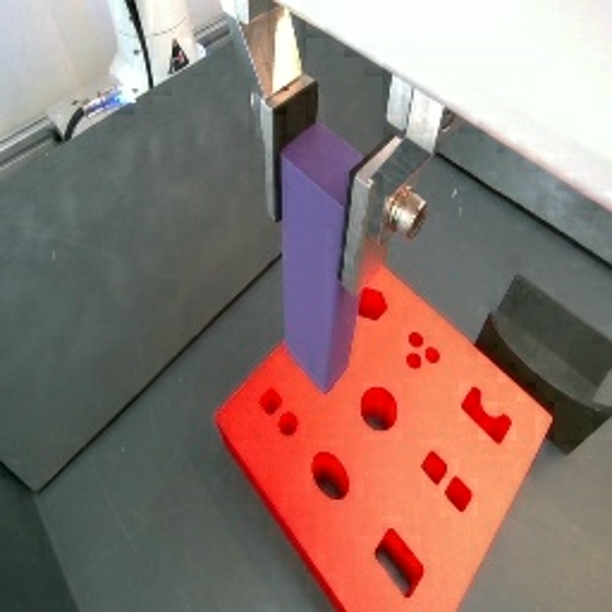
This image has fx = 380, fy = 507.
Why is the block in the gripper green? It isn't green; it's purple.
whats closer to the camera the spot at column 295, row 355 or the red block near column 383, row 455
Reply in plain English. Comparing the spot at column 295, row 355 and the red block near column 383, row 455, the smaller distance from the camera belongs to the spot at column 295, row 355.
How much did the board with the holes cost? The photo can't tell me its price.
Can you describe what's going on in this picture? A gripper with metal fingers is holding a long rectangular block upright over a red board with holes of various shapes. The board rests on a dark grey surface, with a dark curved block beside it. Part of a white machine with a cable can be seen in the background.
